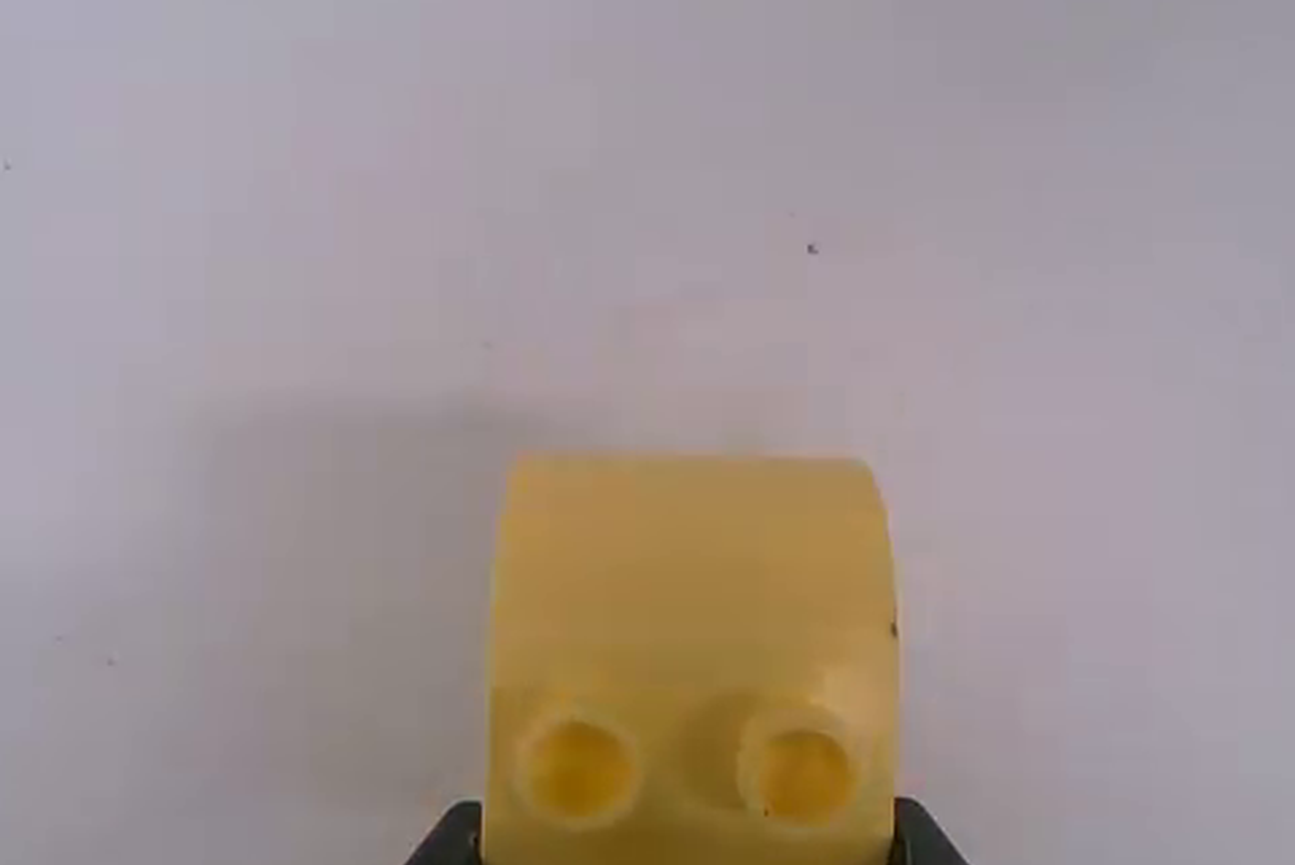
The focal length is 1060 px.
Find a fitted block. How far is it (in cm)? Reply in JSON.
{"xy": [693, 658], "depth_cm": 8.0}
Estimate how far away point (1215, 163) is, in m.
0.129
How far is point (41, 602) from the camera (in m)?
0.129
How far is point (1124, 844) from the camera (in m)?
0.126
